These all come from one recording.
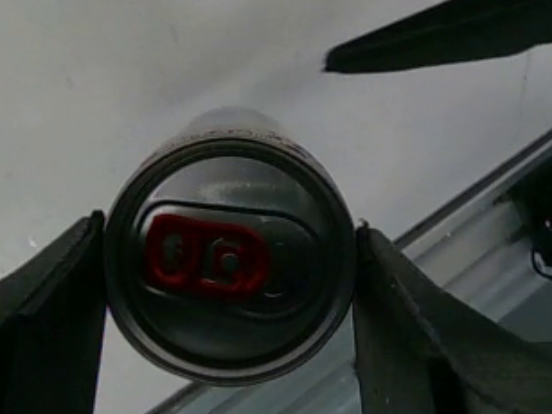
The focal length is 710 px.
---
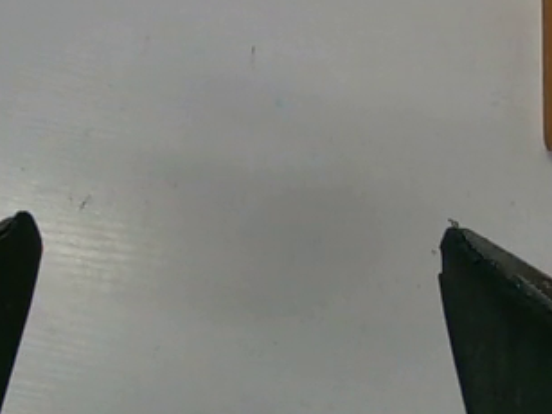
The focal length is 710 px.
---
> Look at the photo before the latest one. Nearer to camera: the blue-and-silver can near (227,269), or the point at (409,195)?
Weighing the blue-and-silver can near (227,269) against the point at (409,195) for camera distance, the nearer is the blue-and-silver can near (227,269).
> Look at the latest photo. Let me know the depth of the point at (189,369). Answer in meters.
The range from the camera to the point at (189,369) is 0.383 m.
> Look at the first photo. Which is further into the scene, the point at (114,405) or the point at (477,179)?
Comparing the point at (114,405) with the point at (477,179), the object at greater depth is the point at (477,179).
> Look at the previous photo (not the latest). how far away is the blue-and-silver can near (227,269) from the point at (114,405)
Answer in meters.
The Euclidean distance from the point at (114,405) to the blue-and-silver can near (227,269) measures 0.294 m.
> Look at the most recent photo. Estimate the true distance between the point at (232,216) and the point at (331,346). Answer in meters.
The segment joining the point at (232,216) and the point at (331,346) has a length of 0.092 m.
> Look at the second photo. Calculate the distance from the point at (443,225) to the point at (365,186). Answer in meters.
The point at (443,225) and the point at (365,186) sit about 0.054 m from each other.
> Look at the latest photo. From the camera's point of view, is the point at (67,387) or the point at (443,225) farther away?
For the point at (443,225) versus the point at (67,387), the deeper object is the point at (443,225).
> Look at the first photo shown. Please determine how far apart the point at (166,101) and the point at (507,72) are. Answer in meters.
The real-world distance between the point at (166,101) and the point at (507,72) is approximately 0.240 m.
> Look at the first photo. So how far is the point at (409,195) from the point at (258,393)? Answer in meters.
The vector from the point at (409,195) to the point at (258,393) has a length of 0.158 m.
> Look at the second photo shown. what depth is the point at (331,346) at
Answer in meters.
In camera coordinates, the point at (331,346) has a depth of 0.403 m.
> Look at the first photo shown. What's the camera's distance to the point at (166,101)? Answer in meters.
The point at (166,101) is at a depth of 0.389 m.
